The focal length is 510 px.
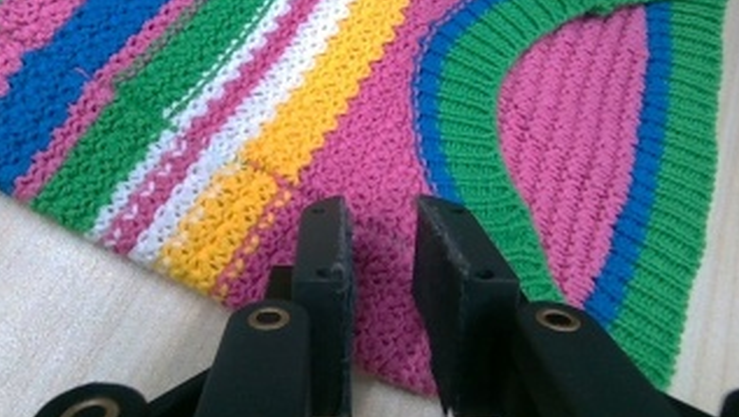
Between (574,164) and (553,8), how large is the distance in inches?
2.04

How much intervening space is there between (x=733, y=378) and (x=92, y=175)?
0.154 metres

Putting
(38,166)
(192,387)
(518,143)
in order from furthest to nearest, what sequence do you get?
1. (518,143)
2. (38,166)
3. (192,387)

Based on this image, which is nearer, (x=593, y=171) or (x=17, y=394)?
(x=17, y=394)

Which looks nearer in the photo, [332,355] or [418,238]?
[332,355]

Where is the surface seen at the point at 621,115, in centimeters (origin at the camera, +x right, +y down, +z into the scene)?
(6.6, -2.4, 13.6)

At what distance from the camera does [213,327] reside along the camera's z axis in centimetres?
10.5

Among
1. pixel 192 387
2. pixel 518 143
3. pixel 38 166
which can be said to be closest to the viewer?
pixel 192 387

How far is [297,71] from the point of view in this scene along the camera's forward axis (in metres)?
0.112

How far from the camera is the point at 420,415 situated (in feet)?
0.370

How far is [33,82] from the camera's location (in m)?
0.095

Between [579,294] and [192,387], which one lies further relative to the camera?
[579,294]

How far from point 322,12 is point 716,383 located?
0.431ft

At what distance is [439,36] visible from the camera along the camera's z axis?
0.423ft

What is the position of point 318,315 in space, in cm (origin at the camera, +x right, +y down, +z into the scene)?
(-0.7, 1.5, 7.2)

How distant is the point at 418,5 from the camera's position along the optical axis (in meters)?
0.131

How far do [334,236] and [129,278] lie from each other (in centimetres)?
5.5

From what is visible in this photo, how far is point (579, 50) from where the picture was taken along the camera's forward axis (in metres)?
0.145

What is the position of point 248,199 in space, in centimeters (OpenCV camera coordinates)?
(-2.3, -0.2, 9.6)

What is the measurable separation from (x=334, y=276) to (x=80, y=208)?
57 millimetres

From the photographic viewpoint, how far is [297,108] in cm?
10.7

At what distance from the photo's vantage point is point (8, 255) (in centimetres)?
10.6

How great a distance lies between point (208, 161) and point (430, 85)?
0.055m
